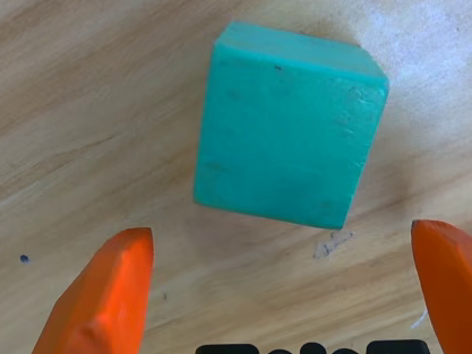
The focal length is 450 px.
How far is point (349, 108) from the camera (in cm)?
10.0
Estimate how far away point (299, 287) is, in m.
0.178
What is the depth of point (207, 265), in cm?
17.5
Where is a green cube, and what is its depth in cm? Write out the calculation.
Position in the image: (290, 128)
Opposite edges: (203, 110), (372, 142)
Span in the image = sqrt((372 - 203)^2 + (142 - 110)^2) = 172 px
True span: about 4.0 cm
Depth = focal length * true span / span in the image = 450 * 4.0 / 172 = 10.5 cm
